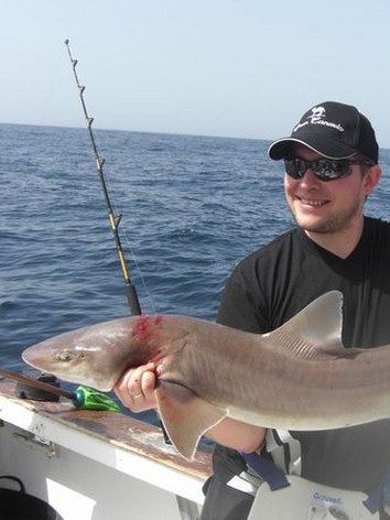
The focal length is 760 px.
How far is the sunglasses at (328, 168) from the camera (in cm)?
142.7
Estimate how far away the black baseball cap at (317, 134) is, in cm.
143.8
